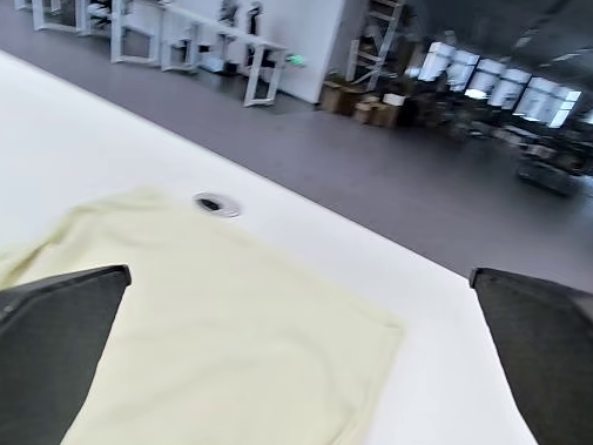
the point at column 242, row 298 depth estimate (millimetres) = 304
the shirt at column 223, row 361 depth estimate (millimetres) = 242
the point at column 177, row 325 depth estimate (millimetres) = 258
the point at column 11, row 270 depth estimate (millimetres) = 258
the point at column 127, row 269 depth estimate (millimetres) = 100
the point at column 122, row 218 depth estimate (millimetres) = 359
